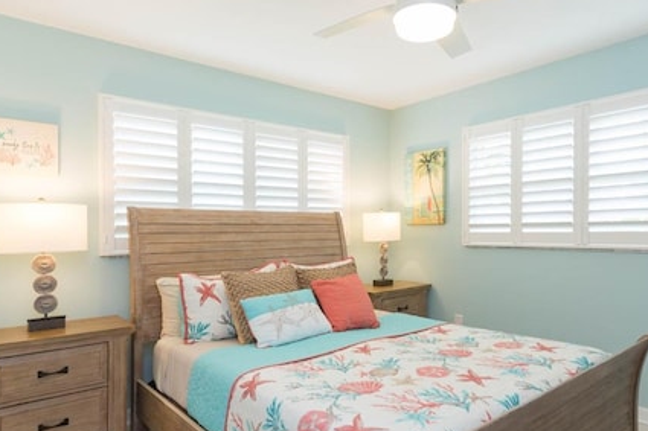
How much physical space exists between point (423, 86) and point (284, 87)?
1.23 m

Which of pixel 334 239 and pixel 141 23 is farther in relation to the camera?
pixel 334 239

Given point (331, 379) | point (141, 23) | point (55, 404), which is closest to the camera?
point (331, 379)

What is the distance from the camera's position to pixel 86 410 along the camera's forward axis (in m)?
2.59

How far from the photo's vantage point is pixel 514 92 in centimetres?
362

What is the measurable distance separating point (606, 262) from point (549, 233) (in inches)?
17.9

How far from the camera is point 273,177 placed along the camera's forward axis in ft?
12.9

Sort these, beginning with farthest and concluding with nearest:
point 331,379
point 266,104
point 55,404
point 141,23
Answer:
point 266,104 → point 141,23 → point 55,404 → point 331,379

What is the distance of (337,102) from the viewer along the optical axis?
173 inches

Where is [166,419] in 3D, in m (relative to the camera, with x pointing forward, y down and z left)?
(2.52, 1.12, 0.85)

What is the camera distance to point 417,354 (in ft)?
7.35

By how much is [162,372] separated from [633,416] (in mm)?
2609

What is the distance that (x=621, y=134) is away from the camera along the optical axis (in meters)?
2.94

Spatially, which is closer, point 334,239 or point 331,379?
point 331,379

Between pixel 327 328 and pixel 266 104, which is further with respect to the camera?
pixel 266 104

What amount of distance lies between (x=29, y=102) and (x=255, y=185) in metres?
1.54

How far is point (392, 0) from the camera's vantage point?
102 inches

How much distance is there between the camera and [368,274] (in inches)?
180

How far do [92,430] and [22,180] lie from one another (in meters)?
1.53

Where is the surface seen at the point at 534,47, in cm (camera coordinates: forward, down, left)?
(313, -119, -150)

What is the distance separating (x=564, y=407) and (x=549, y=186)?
6.93 ft

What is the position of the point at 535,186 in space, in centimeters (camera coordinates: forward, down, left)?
(343, -23, -168)

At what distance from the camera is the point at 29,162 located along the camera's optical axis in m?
2.93
